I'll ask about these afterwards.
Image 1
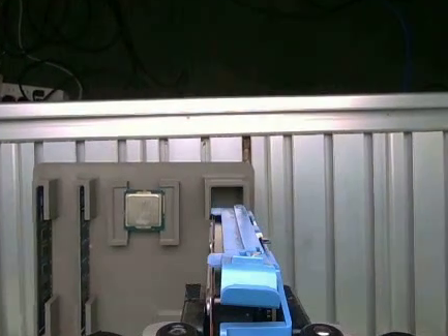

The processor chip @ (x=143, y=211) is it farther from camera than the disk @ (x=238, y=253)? yes
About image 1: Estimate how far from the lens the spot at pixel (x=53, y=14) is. 117.1 cm
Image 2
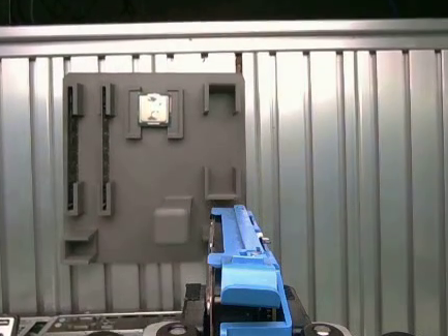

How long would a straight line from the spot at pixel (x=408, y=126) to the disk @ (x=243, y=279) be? 42.6 cm
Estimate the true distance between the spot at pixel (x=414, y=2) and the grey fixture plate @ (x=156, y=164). 123.1 cm
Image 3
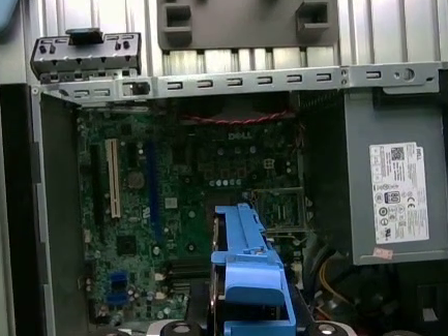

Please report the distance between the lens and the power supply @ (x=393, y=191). 32.3 cm
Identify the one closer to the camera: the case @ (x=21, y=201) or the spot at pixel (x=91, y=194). the case @ (x=21, y=201)
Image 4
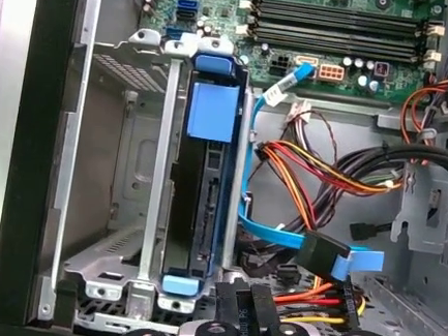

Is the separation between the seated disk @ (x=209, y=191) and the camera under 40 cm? yes
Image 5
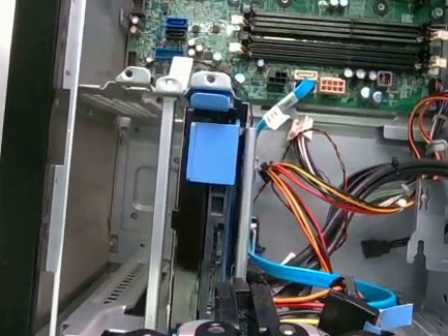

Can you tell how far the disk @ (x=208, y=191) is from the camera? 18.2 cm
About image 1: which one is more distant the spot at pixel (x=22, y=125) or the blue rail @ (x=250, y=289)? the spot at pixel (x=22, y=125)
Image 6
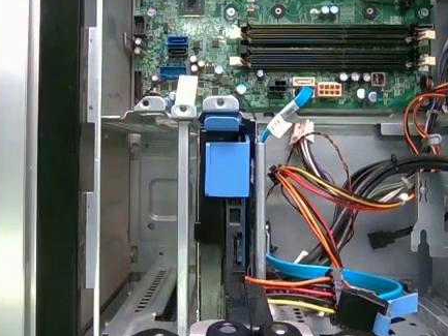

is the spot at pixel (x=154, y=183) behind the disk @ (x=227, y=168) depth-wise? yes
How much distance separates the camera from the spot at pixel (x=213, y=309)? 20.2 cm
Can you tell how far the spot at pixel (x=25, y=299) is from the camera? 36.4 cm
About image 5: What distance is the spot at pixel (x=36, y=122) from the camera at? 16.2 cm
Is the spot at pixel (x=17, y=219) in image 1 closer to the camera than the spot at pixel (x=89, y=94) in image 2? yes
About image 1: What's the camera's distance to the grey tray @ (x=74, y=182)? 37.4 cm
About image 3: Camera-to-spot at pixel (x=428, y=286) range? 33.1 cm
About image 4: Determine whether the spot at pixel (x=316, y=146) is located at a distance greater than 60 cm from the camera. no
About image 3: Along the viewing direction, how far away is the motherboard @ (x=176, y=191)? 45.7 cm
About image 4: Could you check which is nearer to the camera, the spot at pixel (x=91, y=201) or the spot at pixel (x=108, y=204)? the spot at pixel (x=91, y=201)
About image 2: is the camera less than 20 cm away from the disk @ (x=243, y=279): yes
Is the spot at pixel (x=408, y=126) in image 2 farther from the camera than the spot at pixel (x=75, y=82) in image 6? yes
